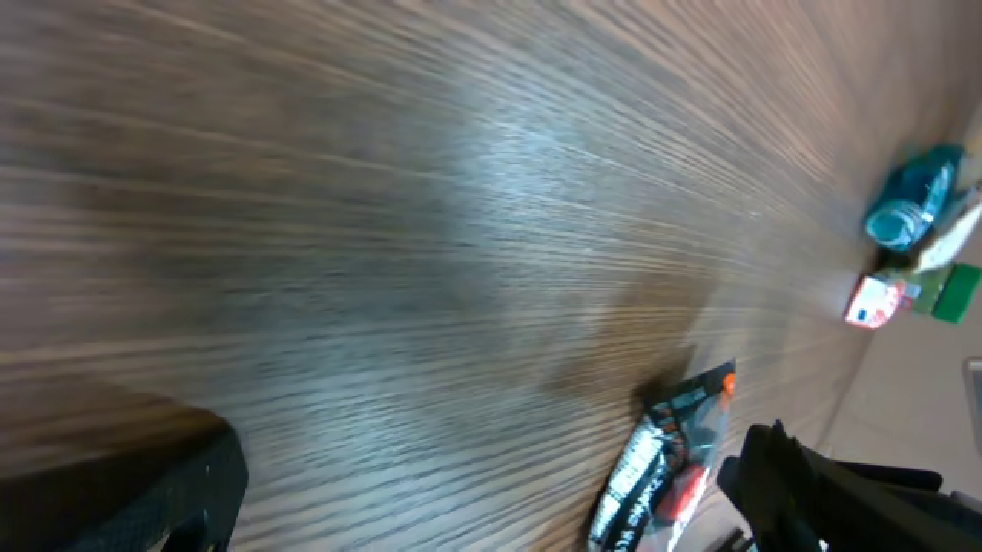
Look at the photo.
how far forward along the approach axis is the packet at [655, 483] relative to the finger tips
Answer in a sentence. The packet at [655, 483] lies ahead of the gripper tips, along the gripper axis, by 8.5 centimetres.
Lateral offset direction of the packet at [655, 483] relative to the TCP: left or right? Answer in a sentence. Relative to the gripper, the packet at [655, 483] is on the right.
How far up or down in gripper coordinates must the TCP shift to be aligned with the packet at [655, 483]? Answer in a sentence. The up/down offset of the packet at [655, 483] from the tool axis, in the tool frame, is 10.5 centimetres down.
